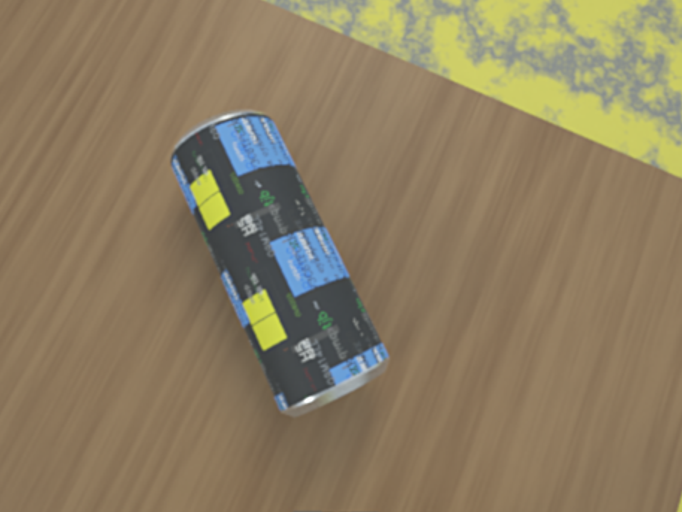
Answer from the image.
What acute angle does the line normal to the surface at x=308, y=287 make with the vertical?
About 13°.
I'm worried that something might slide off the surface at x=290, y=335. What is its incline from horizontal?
About 20°.
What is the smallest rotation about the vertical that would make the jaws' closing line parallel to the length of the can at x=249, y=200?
About 63°.
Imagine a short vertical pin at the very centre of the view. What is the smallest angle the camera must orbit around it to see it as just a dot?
About 11°.
